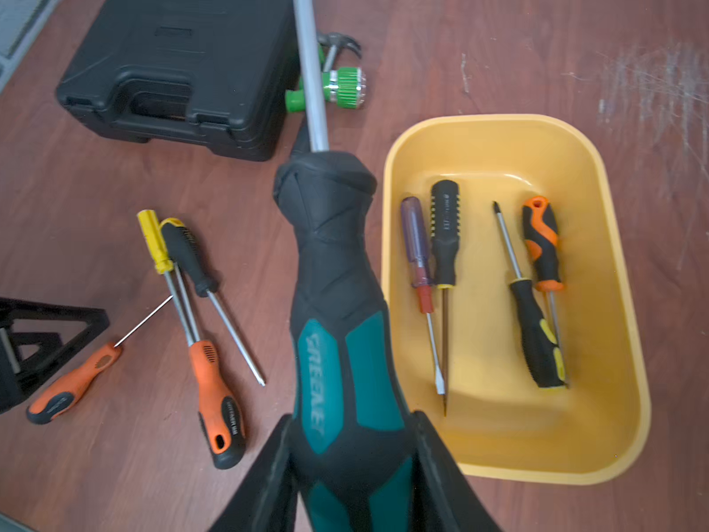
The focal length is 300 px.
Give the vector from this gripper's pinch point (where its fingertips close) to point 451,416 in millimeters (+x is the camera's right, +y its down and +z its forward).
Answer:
(78, 65, 149)

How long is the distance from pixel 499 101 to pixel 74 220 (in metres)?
0.50

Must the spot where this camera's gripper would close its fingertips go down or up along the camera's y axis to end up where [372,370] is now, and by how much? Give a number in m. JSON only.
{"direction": "up", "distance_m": 0.026}

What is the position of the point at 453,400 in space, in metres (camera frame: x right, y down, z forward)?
(0.082, 0.104, 0.248)

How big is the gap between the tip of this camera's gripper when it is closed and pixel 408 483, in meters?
0.03

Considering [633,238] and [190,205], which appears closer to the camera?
[633,238]

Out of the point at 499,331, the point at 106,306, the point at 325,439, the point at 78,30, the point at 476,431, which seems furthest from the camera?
the point at 78,30

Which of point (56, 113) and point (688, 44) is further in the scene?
point (56, 113)

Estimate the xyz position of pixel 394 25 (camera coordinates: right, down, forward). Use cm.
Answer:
(5.1, -28.3, 37.2)

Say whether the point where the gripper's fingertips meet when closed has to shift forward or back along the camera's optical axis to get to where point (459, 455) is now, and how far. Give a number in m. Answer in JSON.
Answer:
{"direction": "forward", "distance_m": 0.101}

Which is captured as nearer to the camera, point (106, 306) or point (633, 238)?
point (633, 238)

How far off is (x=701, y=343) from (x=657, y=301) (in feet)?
0.14

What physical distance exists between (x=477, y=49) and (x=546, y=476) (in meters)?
0.40

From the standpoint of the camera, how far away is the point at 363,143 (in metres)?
0.33

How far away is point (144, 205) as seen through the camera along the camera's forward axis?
1.107ft

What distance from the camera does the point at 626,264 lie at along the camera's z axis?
0.27m

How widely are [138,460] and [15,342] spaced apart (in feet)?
0.44

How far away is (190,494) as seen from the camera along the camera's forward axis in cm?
25.9

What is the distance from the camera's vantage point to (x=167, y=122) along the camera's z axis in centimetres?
31.1

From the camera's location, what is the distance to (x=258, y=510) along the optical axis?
6.2cm

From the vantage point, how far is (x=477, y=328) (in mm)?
261

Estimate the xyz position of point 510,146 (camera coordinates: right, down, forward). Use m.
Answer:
(0.138, -0.099, 0.263)

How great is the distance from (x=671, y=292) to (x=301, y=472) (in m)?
0.35

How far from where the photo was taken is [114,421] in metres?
0.28

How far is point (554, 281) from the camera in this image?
0.817 feet

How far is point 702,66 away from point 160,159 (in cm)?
61.2

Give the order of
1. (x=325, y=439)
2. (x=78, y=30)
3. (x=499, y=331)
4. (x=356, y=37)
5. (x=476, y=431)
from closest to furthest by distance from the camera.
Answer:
(x=325, y=439) → (x=476, y=431) → (x=499, y=331) → (x=356, y=37) → (x=78, y=30)
